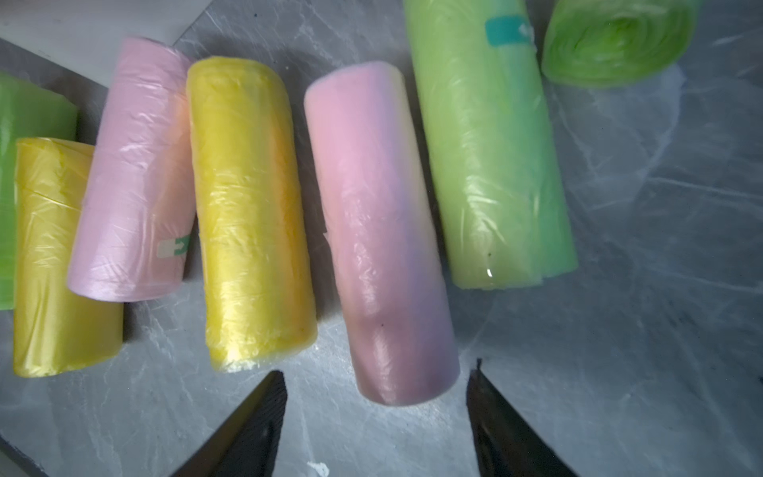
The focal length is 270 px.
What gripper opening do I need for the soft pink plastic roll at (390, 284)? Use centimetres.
4.4cm
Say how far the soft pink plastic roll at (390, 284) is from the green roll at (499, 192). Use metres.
0.051m
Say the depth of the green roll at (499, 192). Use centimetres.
9.6cm
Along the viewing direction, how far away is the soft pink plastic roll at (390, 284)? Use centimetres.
10.4cm
